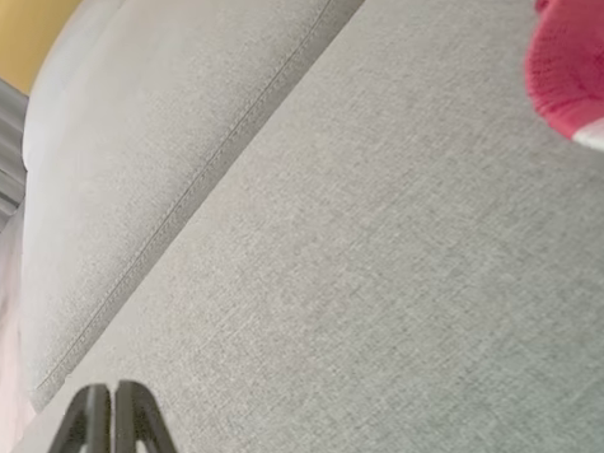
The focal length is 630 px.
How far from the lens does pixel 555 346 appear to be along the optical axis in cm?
19.0

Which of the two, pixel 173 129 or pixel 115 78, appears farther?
pixel 115 78

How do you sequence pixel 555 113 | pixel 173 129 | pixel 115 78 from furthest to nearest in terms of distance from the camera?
1. pixel 115 78
2. pixel 173 129
3. pixel 555 113

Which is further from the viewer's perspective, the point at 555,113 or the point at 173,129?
the point at 173,129

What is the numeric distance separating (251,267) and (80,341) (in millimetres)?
359

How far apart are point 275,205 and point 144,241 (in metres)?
0.30

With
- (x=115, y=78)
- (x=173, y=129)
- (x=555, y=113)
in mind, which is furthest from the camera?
(x=115, y=78)

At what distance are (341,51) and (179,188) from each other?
9.37 inches

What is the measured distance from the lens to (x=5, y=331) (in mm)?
2230

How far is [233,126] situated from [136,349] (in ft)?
0.96

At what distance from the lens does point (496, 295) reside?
0.695ft

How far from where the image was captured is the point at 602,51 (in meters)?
0.20

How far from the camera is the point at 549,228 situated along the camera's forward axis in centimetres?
21.4

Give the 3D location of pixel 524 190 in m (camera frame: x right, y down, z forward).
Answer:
(0.067, -0.009, 0.230)

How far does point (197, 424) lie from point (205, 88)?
17.37 inches

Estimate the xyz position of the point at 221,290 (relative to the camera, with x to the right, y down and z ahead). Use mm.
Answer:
(-39, 32, 326)

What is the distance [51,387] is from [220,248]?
1.196 feet

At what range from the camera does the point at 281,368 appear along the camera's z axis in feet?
0.83

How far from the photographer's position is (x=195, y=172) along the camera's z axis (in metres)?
0.60

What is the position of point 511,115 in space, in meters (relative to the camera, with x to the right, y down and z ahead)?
(0.069, -0.036, 0.257)

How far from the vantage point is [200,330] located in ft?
1.04

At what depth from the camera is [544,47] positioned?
19.3 cm
